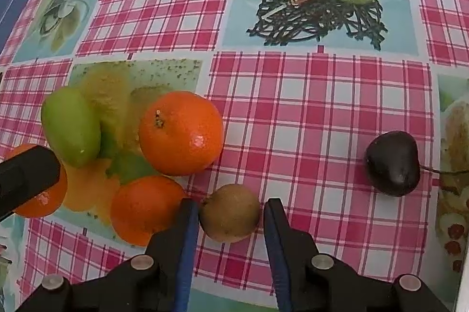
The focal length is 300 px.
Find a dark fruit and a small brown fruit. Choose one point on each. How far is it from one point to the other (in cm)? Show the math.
Dark fruit: pixel (392, 165), depth ≈ 10.3 cm
Small brown fruit: pixel (230, 214), depth ≈ 11.9 cm
Gap in the image plane ≈ 6.8 cm
Depth gap = 11.9 - 10.3 = 1.6 cm
Distance = √(gap in the image plane² + depth gap²) = √(6.8² + 1.6²) = 7.0 cm
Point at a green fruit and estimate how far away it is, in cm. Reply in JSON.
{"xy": [67, 115], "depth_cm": 15.2}
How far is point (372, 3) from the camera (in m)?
0.146
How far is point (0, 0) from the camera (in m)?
0.351
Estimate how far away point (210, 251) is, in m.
0.134
